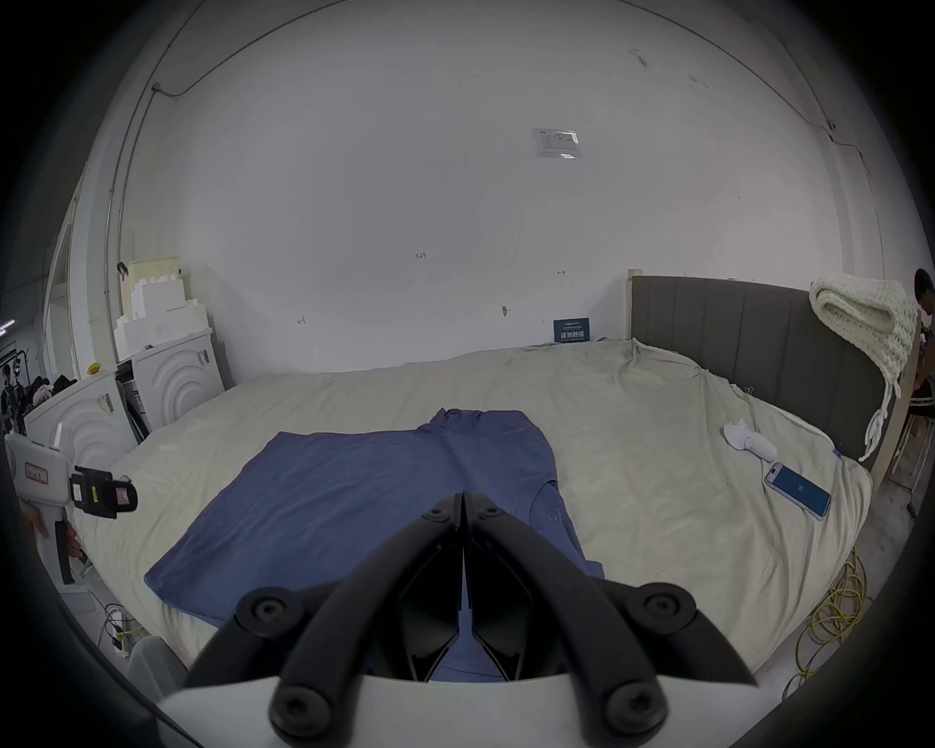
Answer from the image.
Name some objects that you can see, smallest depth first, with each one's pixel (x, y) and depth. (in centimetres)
blue shirt: [302, 513], 36.0 cm
dark blue box: [577, 330], 121.5 cm

